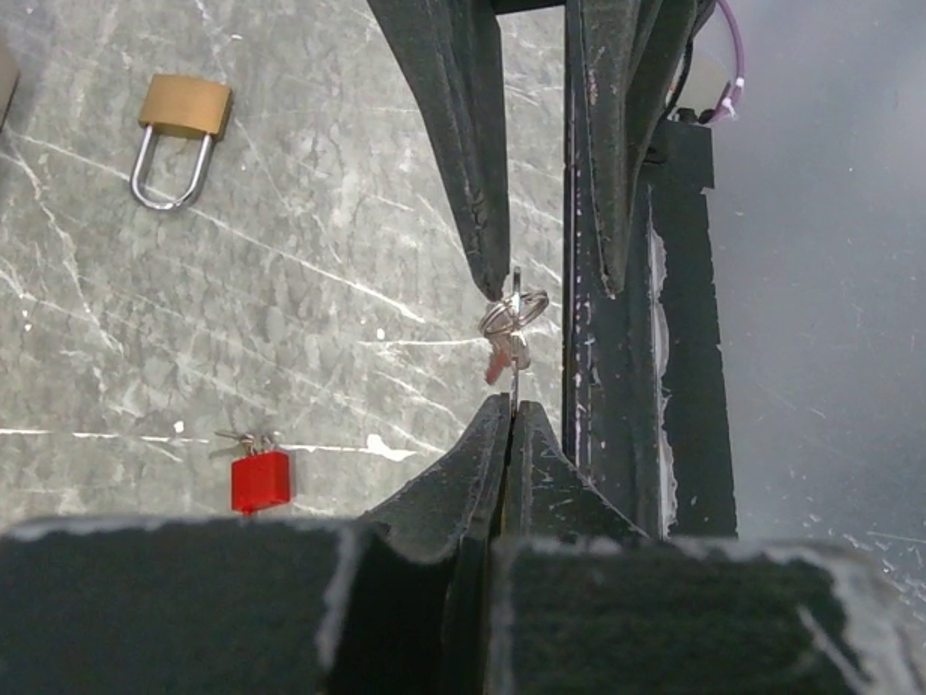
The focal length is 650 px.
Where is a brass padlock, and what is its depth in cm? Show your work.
Position in the image: (187, 101)
Edge pixels: (144, 135), (211, 152)
Apparent size = sqrt((211 - 144)**2 + (152 - 135)**2) = 69 px
True size ~ 5.2 cm
Distance = focal length * true size / apparent size = 650 * 5.2 / 69 = 49.0 cm
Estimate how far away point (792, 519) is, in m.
0.472
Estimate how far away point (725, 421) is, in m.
0.489
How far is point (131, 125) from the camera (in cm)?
49.0
